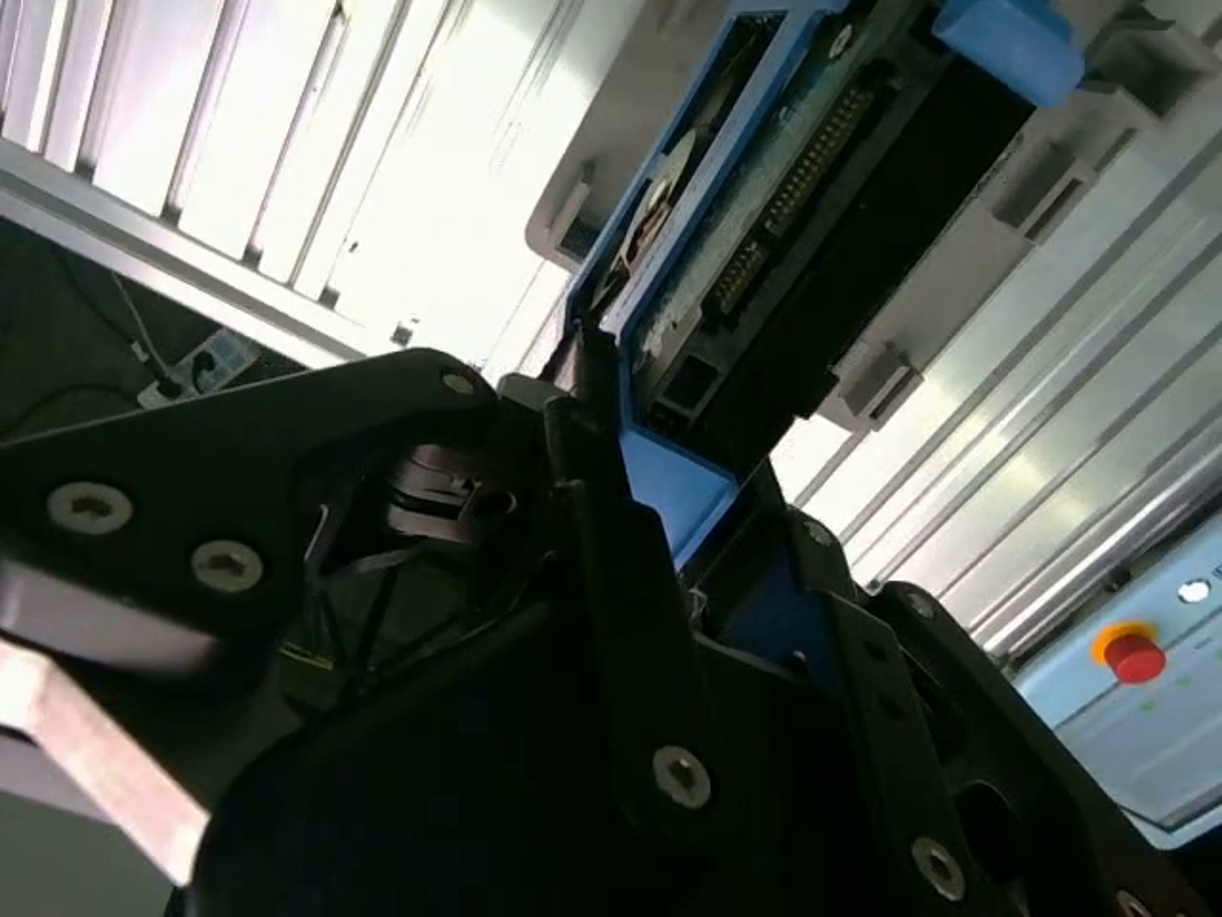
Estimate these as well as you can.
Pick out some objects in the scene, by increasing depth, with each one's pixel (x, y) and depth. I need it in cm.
- red emergency stop button: [1133, 658]; 43.5 cm
- light blue control panel: [1156, 746]; 51.0 cm
- white power strip: [231, 354]; 123.7 cm

